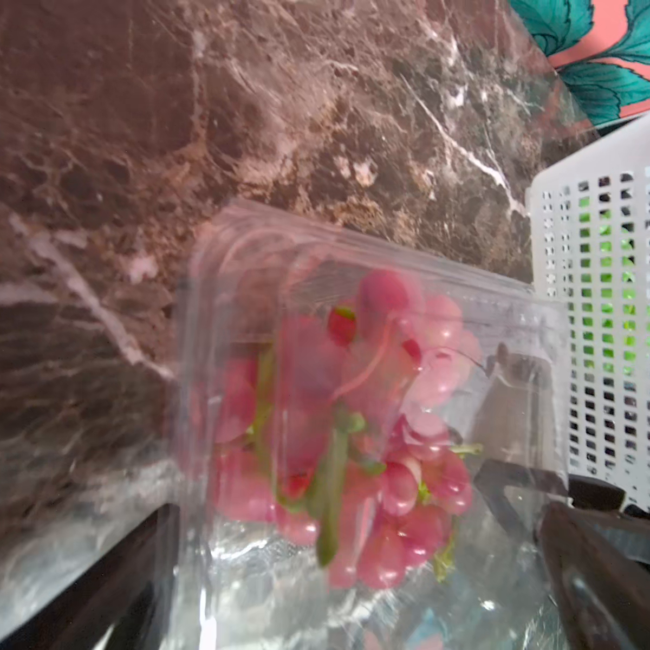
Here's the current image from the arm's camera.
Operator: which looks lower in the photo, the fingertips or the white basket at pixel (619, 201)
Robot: the fingertips
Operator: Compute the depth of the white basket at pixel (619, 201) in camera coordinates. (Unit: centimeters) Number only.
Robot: 24.8
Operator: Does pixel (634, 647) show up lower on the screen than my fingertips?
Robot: yes
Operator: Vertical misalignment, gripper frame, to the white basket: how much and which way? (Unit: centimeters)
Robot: 4.1 up
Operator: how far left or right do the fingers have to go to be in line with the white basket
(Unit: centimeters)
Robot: 17.7 to the right
